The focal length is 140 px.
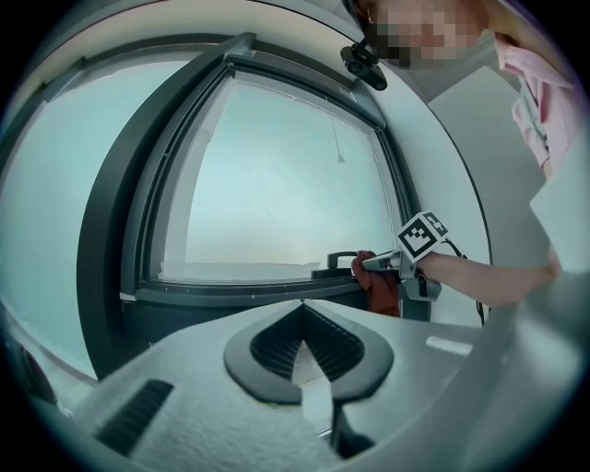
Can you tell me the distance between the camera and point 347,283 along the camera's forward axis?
0.995 ft

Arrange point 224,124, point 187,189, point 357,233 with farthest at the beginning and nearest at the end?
1. point 357,233
2. point 224,124
3. point 187,189

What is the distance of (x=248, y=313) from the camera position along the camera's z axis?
0.082m

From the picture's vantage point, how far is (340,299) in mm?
282

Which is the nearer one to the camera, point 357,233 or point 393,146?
point 357,233

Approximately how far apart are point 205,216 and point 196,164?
0.441 ft

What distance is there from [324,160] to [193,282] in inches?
19.91

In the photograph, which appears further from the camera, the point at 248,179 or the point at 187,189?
the point at 248,179

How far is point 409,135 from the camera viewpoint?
0.512 meters

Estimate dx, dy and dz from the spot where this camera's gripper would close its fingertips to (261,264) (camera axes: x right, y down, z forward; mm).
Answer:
(-90, 12, 190)

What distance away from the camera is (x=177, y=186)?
0.242 m

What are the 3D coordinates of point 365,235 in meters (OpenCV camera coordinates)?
(0.242, 0.002, 0.472)

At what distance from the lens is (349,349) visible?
60 mm

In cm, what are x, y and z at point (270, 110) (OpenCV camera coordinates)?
(-10.0, -45.0, 39.7)

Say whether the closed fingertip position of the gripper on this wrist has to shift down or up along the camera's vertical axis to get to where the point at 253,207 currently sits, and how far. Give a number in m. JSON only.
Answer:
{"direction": "up", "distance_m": 0.117}

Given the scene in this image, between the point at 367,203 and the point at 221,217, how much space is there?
50.8cm

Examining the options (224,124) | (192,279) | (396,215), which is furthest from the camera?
(396,215)

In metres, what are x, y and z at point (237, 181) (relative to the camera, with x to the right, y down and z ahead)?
(-0.148, -0.131, 0.309)

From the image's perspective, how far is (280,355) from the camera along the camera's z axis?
2.92 inches

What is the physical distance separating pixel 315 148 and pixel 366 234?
1.176ft

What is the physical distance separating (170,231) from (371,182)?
0.716 metres

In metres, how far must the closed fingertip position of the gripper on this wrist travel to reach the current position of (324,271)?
0.220

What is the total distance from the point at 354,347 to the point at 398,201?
0.674 m

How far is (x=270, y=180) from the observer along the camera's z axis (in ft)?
1.144

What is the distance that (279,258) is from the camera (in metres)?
0.321

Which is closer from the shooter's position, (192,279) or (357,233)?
(192,279)

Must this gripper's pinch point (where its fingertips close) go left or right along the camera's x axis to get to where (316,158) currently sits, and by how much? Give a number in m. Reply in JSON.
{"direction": "right", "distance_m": 0.055}
